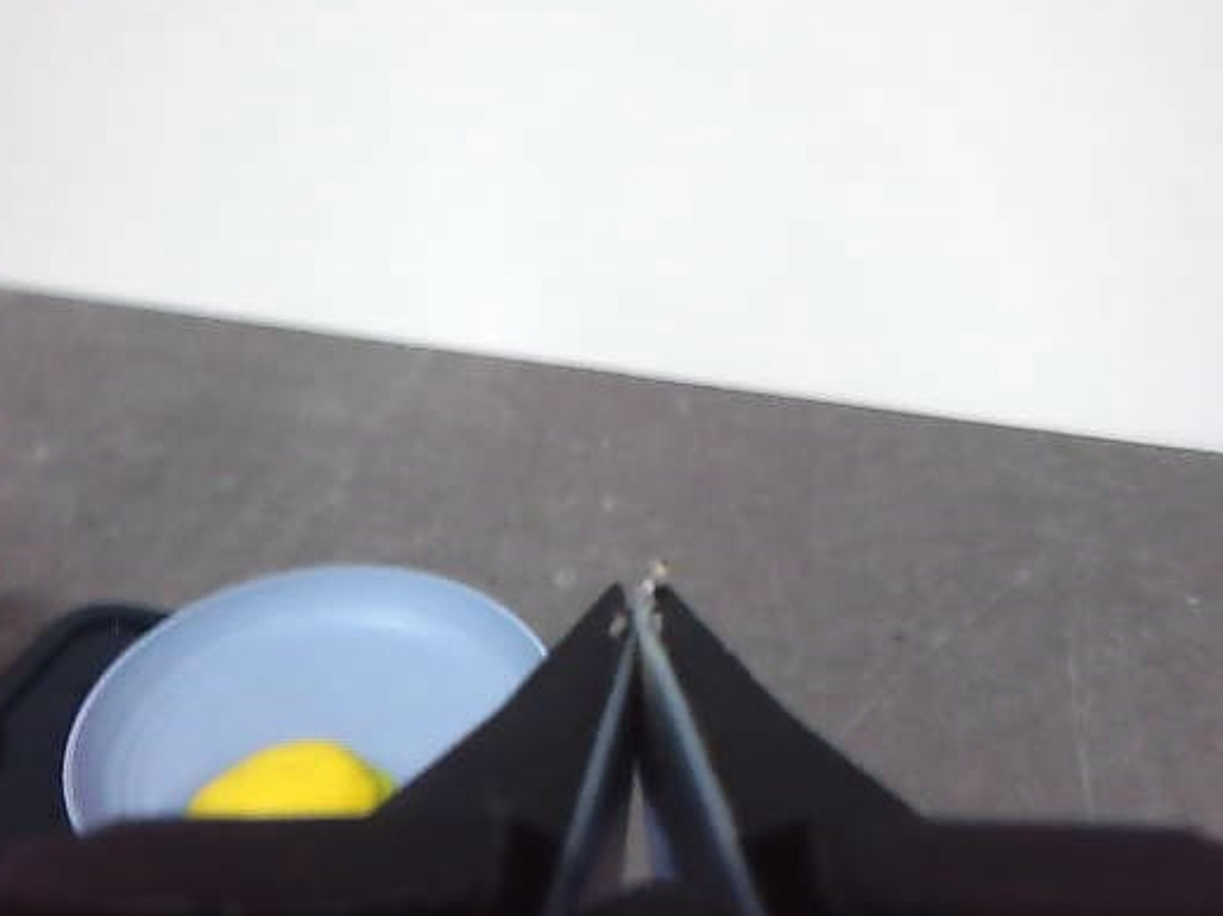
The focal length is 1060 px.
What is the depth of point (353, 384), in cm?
76.2
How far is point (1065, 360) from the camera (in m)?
0.799
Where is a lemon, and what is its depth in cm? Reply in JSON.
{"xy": [292, 787], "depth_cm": 37.9}
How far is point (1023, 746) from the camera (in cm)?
51.7
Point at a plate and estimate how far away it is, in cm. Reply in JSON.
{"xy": [313, 671], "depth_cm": 49.4}
